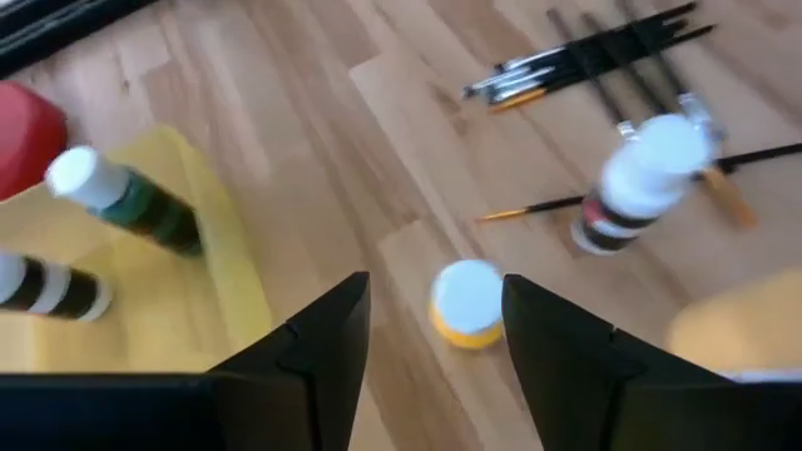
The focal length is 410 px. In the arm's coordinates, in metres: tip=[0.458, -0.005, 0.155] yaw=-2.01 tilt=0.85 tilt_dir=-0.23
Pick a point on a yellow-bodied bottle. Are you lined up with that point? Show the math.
Yellow-bodied bottle: pixel (468, 302)
Where the gripper would land if it went straight down: (460, 335)
Gap right in the picture: about 0.004 m
Gap up in the picture: about 0.012 m
Picture right, in the arm's axes = (cos(yaw), sin(yaw)) = (cos(-2.01), sin(-2.01)) = (-0.425, -0.905)
Picture up, in the arm's axes = (-sin(yaw), cos(yaw)) = (0.905, -0.425)
Move = gap right * picture right + gap up * picture up = 0.004 * (-0.425, -0.905) + 0.012 * (0.905, -0.425) = (0.009, -0.009) m
New position = tip + move = (0.458, -0.005) + (0.009, -0.009) = (0.467, -0.014) m
Distance to move = sqrt(0.009^2 + (-0.009)^2) = 0.013 m
Lined up (within 0.02 m)? 0.013 < 0.02, so yes
